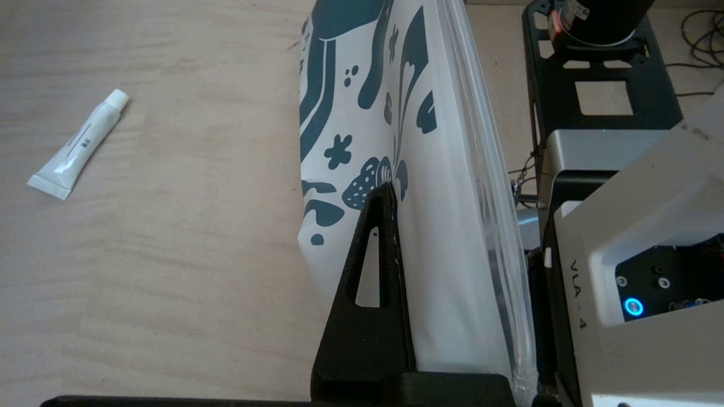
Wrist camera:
What's the camera's distance to the spot at x=693, y=331? Tell me briefly.
=> It's roughly 0.173 m from the lens.
The spot at x=64, y=193 is how far from the camera? Tell me briefly.
=> About 0.210 m from the camera.
Camera distance of the spot at x=81, y=64? Tell me briefly.
=> I'd say 0.253 m.
How far away does the spot at x=290, y=276 sit from the point where this was shot? Tell me briefly.
=> About 0.190 m.
Quick one: depth of the spot at x=313, y=65? Tell me briefly.
=> Depth: 0.206 m.
Compute the depth of the spot at x=120, y=311 in camera coordinates. Tell me briefly.
=> That's 0.184 m.
The spot at x=95, y=83 is how far from the spot at x=693, y=331? Tell me briefly.
=> Estimated: 0.372 m.
